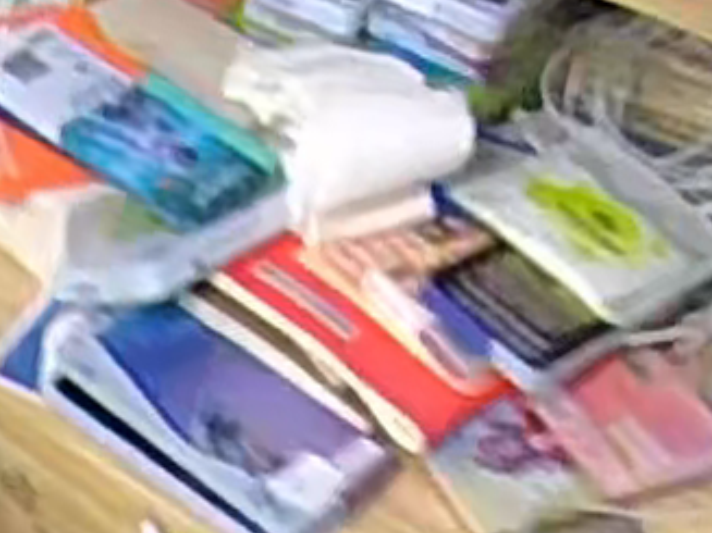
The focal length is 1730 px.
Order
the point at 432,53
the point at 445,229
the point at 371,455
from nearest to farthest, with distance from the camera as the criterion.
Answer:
the point at 371,455
the point at 445,229
the point at 432,53

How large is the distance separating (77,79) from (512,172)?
0.945 ft

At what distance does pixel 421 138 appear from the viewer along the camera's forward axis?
112.9 cm

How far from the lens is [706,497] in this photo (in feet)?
3.42

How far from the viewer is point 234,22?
1.24 meters

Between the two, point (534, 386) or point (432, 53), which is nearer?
point (534, 386)

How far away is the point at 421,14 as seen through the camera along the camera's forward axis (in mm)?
1207

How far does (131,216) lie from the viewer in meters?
1.06

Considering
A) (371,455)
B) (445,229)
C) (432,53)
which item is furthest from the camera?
(432,53)

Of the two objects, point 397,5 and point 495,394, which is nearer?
point 495,394

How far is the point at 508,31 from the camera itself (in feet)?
3.96

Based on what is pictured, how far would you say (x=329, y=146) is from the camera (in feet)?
3.65

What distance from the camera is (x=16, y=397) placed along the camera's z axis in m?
0.99

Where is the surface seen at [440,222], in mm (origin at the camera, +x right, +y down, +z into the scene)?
(54, -28, 1109)

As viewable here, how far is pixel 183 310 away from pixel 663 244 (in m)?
0.32

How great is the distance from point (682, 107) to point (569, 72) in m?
0.11

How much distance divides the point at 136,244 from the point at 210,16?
0.797 ft

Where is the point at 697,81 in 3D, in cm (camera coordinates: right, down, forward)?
(25.4, -13.8, 131.5)

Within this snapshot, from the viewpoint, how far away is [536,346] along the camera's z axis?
1038mm

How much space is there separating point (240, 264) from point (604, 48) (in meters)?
0.36

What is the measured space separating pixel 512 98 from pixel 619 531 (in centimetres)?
39.3

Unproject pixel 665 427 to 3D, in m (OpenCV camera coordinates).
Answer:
(0.183, 0.095, 1.055)

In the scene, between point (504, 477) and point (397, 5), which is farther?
point (397, 5)
